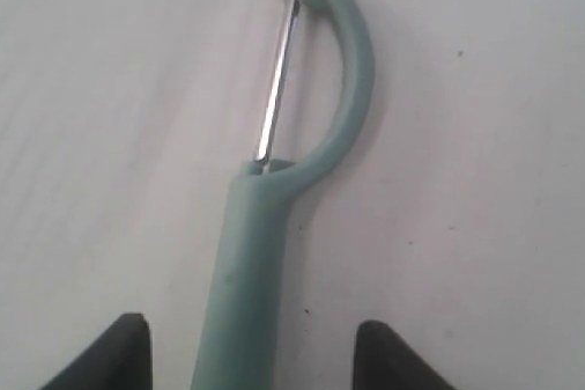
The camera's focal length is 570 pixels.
| fingertip-to-teal handle near (246,307) distance | 3 cm |
